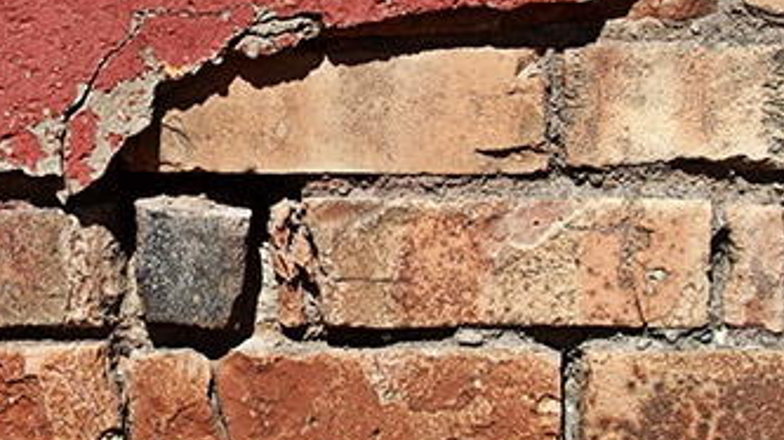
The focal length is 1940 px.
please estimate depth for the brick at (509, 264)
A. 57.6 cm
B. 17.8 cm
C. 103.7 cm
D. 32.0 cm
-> C
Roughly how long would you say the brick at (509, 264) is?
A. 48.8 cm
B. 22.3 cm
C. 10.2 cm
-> B
